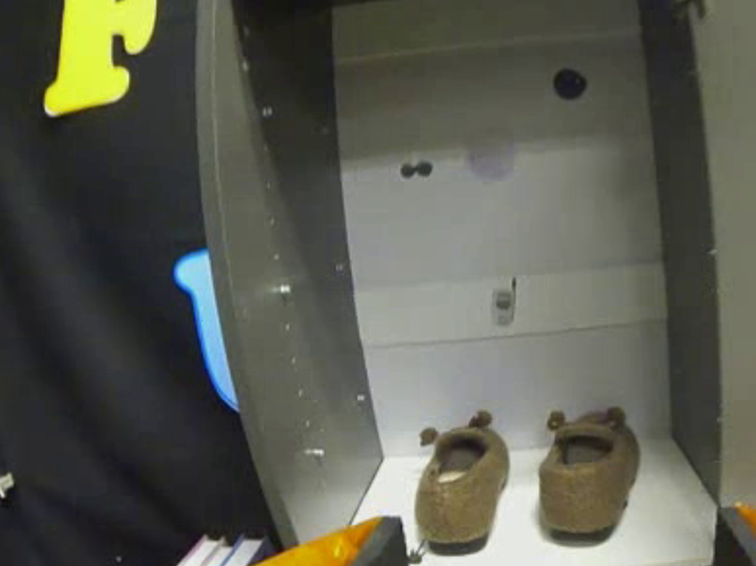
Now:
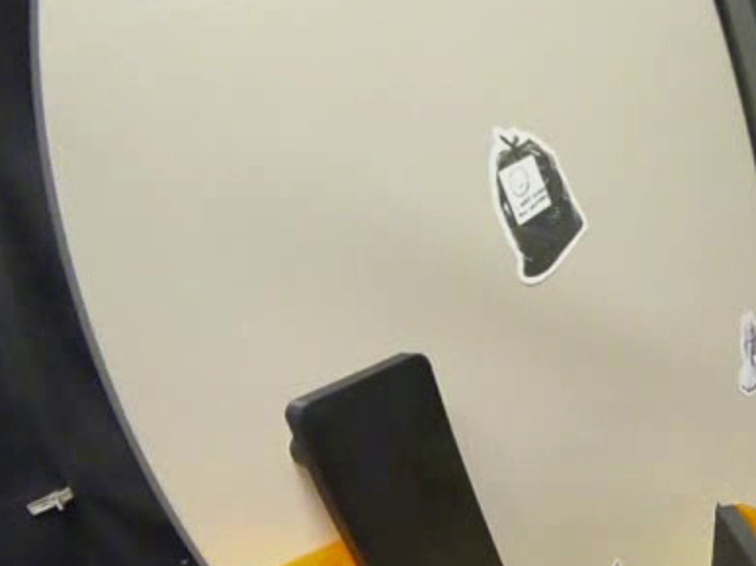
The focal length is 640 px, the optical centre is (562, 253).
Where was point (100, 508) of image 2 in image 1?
[39, 497]
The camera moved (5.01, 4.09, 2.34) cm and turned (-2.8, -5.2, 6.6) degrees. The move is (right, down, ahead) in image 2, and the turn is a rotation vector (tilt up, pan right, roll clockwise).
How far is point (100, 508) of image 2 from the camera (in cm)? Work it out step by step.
In image 1: (39, 497)
Lens distortion: too large to triangulate
Estimated depth ≈ 76.2 cm
